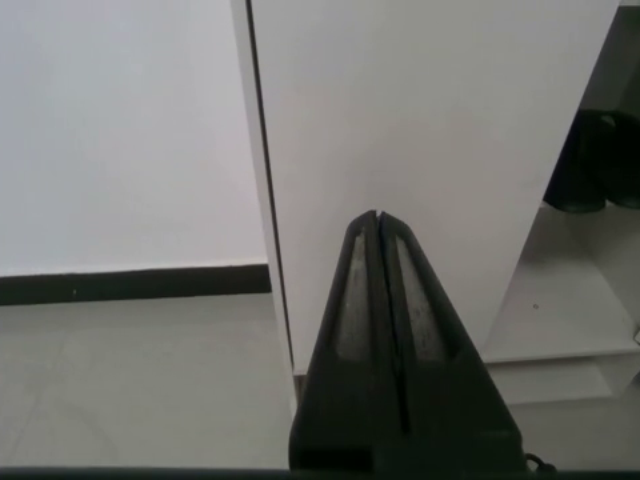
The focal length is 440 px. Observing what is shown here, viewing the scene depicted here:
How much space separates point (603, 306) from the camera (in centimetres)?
67.9

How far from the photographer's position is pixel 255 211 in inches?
30.52

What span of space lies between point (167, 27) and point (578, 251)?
2.479 feet

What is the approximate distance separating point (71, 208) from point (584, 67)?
2.506 feet

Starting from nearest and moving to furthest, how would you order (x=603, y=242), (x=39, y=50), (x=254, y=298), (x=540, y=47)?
(x=540, y=47) < (x=39, y=50) < (x=603, y=242) < (x=254, y=298)

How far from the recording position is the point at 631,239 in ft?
2.133

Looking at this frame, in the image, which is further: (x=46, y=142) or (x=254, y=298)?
(x=254, y=298)

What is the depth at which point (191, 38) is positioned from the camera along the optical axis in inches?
22.98

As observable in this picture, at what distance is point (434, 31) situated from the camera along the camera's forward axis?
30.0cm

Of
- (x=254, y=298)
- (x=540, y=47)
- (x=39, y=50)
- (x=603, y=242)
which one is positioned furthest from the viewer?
(x=254, y=298)

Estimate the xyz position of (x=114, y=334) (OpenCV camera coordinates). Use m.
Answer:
(-0.389, 0.178, 0.836)

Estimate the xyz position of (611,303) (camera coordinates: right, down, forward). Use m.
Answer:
(0.477, 0.104, 0.682)

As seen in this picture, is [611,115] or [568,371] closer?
[611,115]

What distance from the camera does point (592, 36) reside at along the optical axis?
12.17 inches

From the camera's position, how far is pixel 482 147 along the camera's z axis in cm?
36.7

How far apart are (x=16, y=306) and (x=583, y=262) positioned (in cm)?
108.5

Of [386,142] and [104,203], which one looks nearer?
[386,142]

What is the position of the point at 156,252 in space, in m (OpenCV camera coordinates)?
(-0.306, 0.024, 0.829)

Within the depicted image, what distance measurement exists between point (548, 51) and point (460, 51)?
2.69 inches

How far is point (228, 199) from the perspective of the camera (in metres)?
0.758

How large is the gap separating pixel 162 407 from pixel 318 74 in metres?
0.639

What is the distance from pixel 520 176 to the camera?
1.284ft

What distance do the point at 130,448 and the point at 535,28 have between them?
76.3 centimetres
